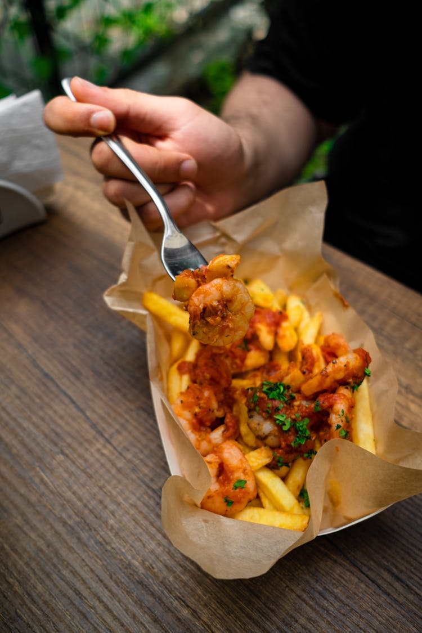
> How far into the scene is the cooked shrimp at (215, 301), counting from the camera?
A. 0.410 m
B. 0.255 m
A
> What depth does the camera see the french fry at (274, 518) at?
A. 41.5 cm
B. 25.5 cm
A
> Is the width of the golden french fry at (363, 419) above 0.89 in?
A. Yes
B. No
B
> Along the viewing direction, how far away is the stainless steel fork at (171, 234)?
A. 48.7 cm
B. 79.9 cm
A
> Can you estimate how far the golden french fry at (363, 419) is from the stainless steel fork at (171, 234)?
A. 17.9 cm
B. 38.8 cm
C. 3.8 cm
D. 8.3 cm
A
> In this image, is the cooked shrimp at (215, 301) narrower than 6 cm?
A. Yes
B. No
A
